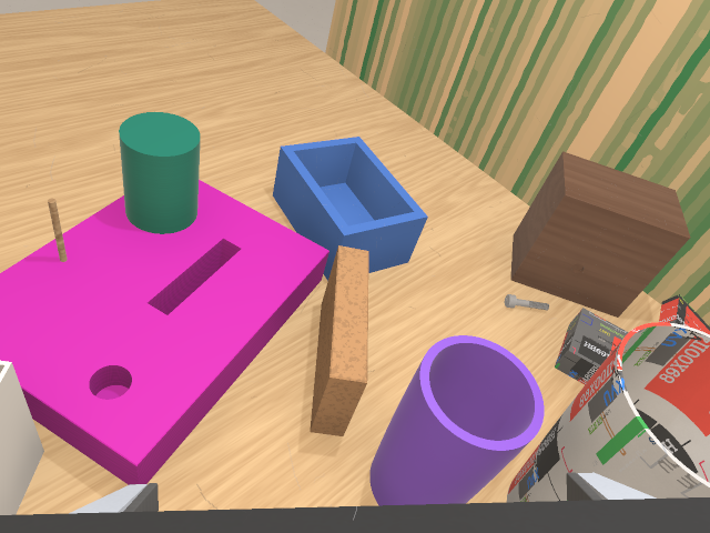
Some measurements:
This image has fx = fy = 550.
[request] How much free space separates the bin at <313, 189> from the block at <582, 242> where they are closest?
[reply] 10 cm
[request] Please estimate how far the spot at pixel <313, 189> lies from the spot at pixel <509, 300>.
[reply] 19 cm
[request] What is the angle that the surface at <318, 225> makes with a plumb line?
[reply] 0°
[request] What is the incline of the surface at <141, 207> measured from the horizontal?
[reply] 90°
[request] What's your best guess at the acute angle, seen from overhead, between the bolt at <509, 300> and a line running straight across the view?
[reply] 0°
